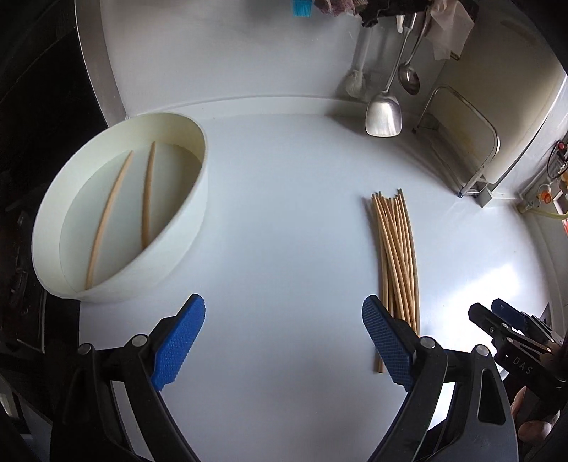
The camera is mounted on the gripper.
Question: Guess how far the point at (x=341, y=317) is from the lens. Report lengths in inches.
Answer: approximately 8.5in

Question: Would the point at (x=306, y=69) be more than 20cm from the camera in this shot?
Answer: yep

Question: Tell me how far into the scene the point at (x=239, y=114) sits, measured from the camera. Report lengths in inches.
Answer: approximately 15.0in

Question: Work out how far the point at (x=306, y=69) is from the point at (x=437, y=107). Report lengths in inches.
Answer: approximately 12.4in

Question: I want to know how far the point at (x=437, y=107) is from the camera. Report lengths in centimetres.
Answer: approximately 34.7cm

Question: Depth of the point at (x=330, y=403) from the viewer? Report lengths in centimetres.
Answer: approximately 16.9cm

